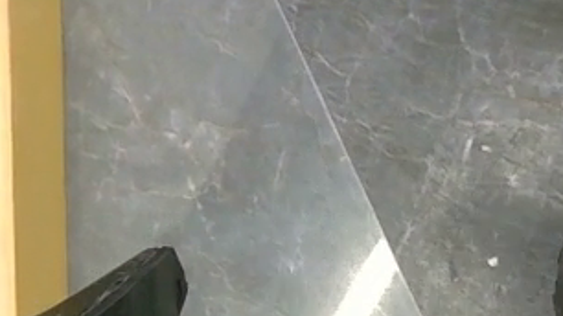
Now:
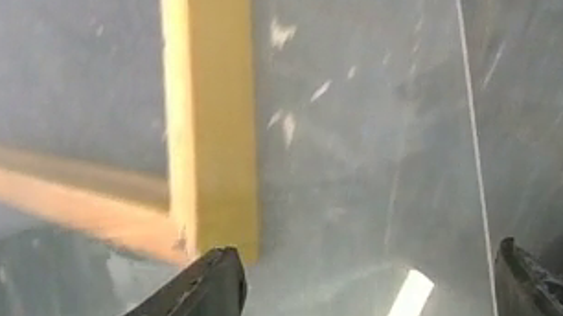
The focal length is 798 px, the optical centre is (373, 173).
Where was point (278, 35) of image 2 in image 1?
out of view
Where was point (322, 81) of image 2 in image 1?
out of view
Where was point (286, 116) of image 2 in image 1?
out of view
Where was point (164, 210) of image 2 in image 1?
out of view
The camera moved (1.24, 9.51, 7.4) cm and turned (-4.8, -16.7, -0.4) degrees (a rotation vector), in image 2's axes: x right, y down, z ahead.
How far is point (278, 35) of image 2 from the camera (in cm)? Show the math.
Match in image 1: out of view, so can't triangulate
Depth by eye ≈ 21.0 cm
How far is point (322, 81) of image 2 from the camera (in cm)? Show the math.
Match in image 1: out of view, so can't triangulate
Depth by eye ≈ 19.7 cm
